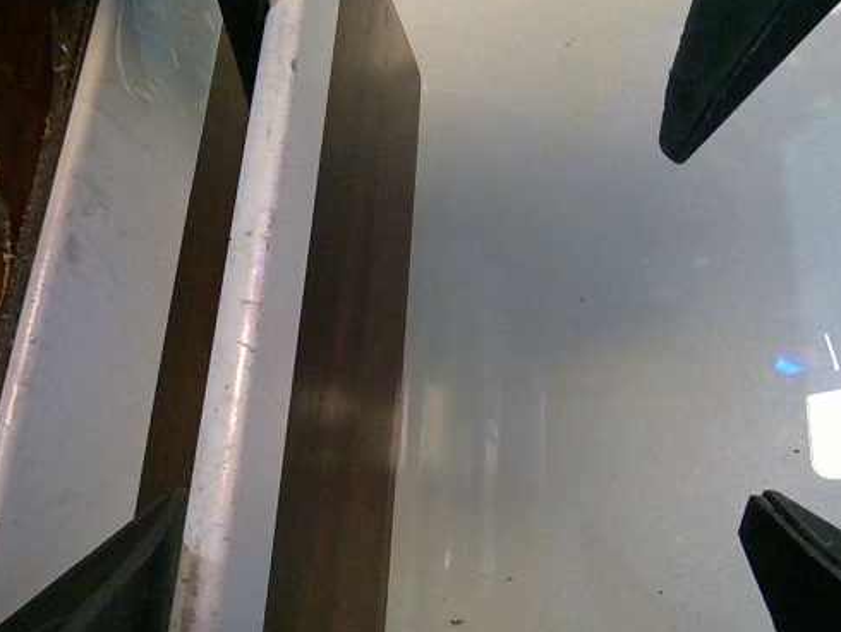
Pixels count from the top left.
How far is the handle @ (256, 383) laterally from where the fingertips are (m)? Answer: left by 0.029 metres
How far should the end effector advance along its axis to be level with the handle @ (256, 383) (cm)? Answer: approximately 0.6 centimetres
